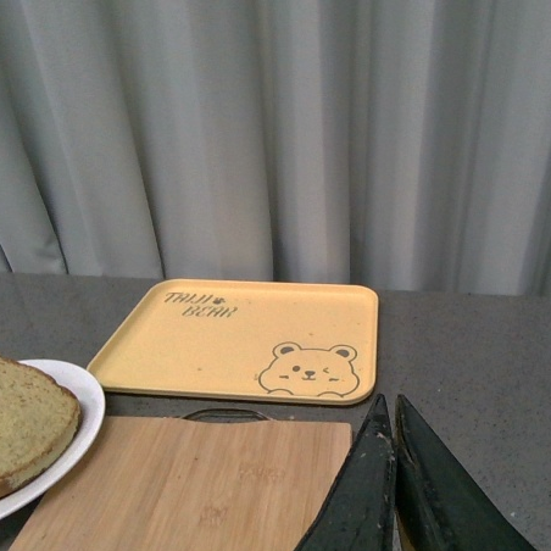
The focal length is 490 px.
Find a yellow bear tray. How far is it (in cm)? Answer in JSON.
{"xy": [276, 341], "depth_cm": 58.1}
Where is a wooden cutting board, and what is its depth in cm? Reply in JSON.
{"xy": [172, 500], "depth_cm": 37.3}
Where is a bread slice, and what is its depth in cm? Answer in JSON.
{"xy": [12, 419], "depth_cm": 38.9}
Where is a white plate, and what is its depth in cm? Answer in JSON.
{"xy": [70, 374], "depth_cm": 47.7}
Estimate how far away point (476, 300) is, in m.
0.670
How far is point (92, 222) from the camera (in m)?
0.663
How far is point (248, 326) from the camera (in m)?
0.611
